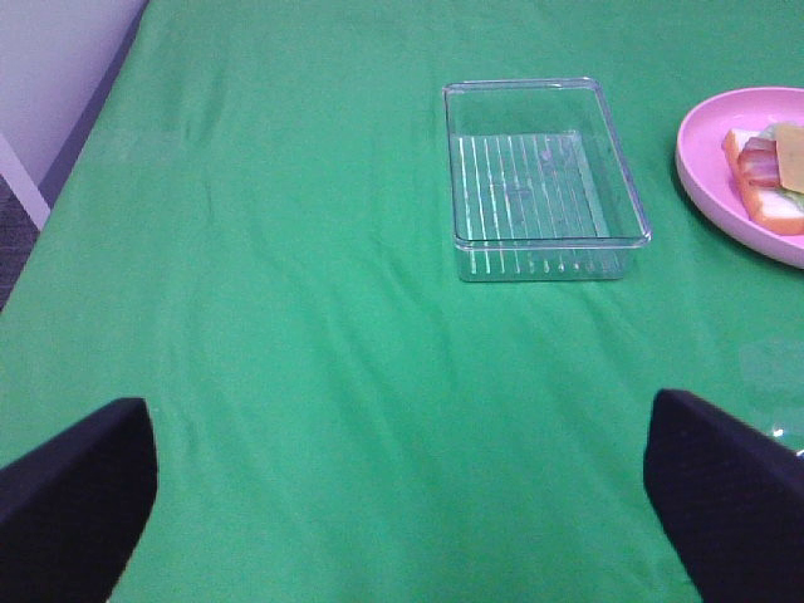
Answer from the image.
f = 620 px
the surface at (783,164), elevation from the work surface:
0.04 metres
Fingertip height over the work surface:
0.25 metres
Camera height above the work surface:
0.36 metres
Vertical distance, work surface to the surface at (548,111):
0.02 metres
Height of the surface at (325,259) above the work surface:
0.00 metres
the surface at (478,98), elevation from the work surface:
0.03 metres
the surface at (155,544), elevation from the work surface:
0.00 metres
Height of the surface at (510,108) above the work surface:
0.02 metres
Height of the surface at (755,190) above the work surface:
0.02 metres
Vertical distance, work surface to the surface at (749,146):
0.03 metres
